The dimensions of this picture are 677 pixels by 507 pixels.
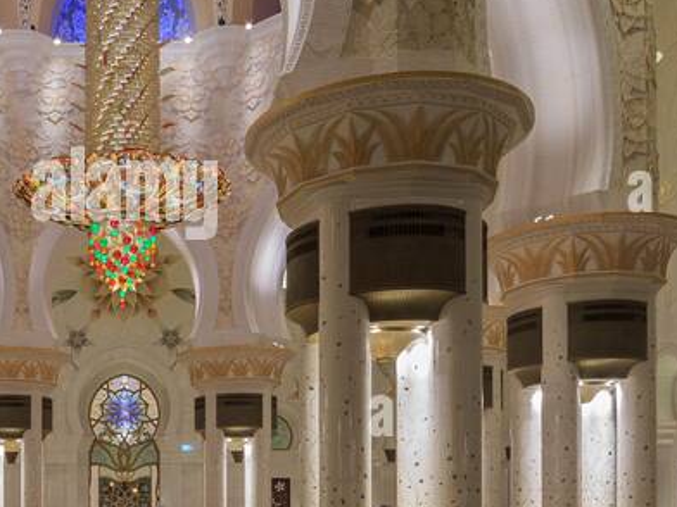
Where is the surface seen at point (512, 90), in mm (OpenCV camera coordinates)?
(1147, -1115, 8994)

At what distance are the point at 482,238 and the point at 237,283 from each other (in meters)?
10.3

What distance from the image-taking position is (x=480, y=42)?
9481 millimetres

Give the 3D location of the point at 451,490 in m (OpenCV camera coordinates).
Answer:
(0.76, 1.67, 9.07)

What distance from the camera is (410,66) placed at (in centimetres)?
899

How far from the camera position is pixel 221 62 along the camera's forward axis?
19.8 m

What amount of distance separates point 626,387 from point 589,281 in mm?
1078

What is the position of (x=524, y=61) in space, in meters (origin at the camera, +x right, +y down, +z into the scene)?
(1.77, -1.90, 12.98)

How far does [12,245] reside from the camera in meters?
18.7

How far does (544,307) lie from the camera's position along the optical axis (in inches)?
490

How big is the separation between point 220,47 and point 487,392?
6.87 m

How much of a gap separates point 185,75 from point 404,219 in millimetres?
11628

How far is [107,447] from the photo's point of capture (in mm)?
23418

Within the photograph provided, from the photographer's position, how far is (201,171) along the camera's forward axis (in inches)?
635

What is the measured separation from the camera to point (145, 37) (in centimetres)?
1743

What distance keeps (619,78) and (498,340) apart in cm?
393

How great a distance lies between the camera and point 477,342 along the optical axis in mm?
9119
